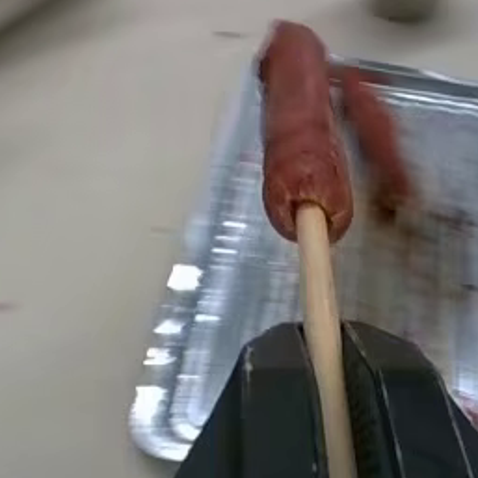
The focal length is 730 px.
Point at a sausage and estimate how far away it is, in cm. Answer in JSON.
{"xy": [304, 155], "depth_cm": 13.2}
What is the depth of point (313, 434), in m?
0.07
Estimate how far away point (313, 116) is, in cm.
14.4
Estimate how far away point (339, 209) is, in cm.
12.6
